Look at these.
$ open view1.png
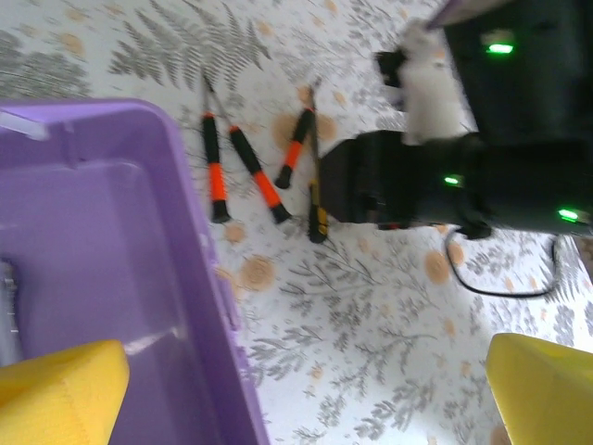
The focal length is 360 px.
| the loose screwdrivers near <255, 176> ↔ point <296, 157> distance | 4.9 centimeters. |
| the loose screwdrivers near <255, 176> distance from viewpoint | 31.7 centimeters. |
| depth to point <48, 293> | 22.4 centimeters. |
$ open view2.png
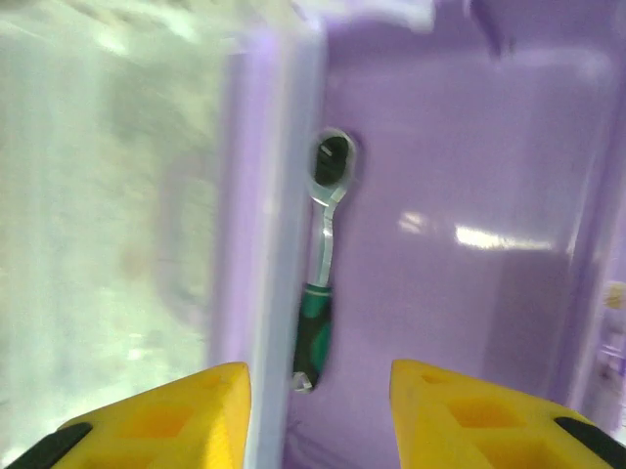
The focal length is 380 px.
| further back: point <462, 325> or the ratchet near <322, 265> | The ratchet near <322, 265>. |
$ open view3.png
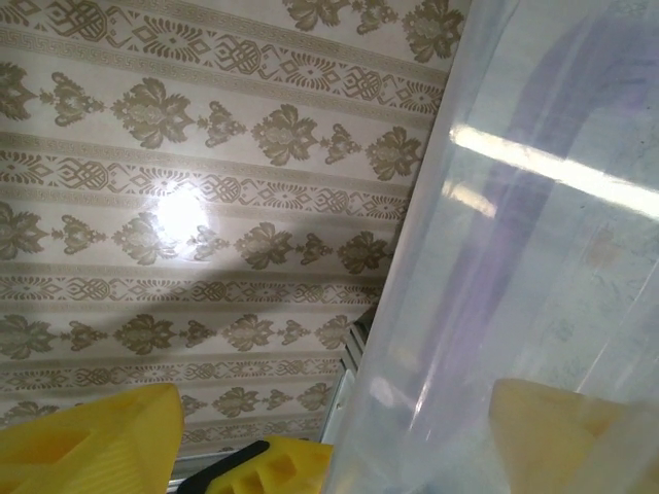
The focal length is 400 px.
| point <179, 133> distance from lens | 40.7 centimeters. |
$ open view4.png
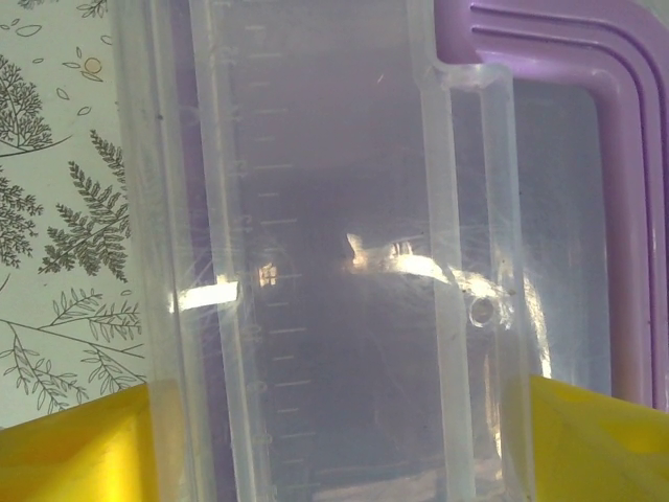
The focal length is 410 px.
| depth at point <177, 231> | 19.4 centimeters. |
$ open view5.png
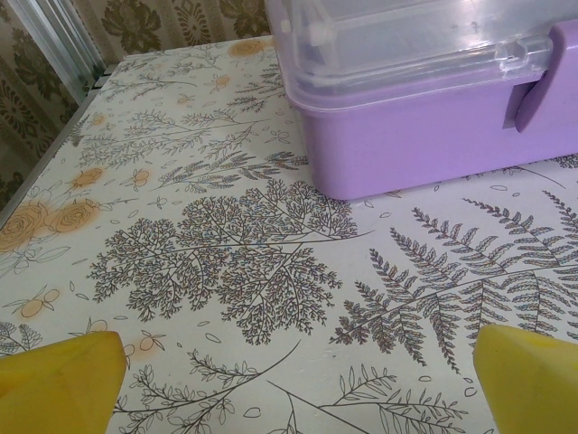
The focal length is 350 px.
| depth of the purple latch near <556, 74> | 14.5 centimeters. |
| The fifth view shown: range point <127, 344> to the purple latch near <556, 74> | 22.8 centimeters. |
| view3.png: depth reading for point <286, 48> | 39.7 centimeters. |
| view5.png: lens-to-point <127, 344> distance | 17.0 centimeters. |
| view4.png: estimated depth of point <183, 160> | 19.3 centimeters. |
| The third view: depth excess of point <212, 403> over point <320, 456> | 45.0 centimeters. |
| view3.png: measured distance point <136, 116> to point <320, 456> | 35.9 centimeters. |
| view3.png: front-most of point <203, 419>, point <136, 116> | Point <136, 116>. |
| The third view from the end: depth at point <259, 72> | 40.1 centimeters. |
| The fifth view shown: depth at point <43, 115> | 38.3 centimeters. |
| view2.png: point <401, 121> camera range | 19.7 centimeters. |
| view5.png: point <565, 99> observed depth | 15.8 centimeters. |
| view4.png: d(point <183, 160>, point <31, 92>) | 7.6 centimeters. |
